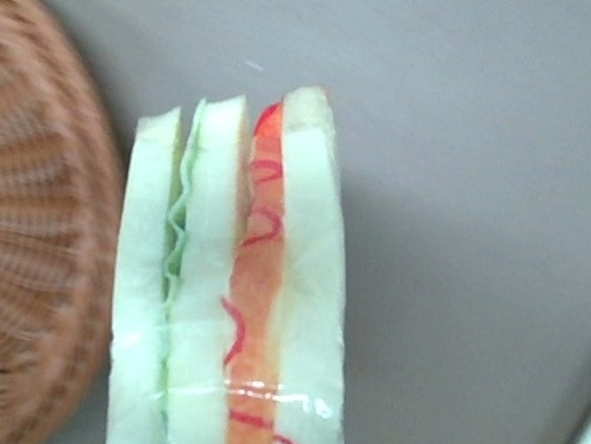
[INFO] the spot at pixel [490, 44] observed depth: 31 cm
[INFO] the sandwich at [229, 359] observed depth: 11 cm
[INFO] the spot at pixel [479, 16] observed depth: 31 cm
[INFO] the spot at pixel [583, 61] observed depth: 31 cm
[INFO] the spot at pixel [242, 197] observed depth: 13 cm
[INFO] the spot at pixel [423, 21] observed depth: 31 cm
